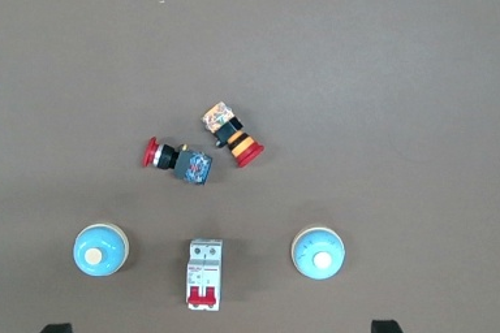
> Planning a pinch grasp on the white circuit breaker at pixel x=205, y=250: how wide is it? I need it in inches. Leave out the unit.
1.4
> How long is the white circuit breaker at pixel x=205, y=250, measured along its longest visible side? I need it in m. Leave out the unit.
0.078
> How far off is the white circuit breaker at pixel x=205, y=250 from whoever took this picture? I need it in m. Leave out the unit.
0.580
